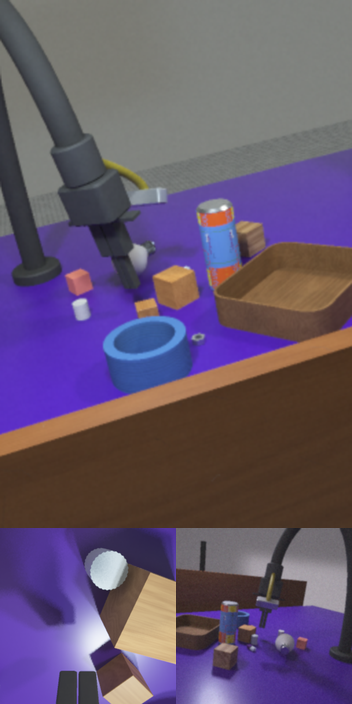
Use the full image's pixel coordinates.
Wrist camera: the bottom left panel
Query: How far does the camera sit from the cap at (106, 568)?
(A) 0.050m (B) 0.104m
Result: (B)
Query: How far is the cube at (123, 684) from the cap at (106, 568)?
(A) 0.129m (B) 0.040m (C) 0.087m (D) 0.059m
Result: (C)
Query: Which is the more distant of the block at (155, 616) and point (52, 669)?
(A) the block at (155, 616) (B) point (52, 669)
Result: (B)
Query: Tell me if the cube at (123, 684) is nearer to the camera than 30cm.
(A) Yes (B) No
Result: (A)
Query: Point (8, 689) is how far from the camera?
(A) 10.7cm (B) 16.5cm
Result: (B)
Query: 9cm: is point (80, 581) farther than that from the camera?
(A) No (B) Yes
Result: (B)
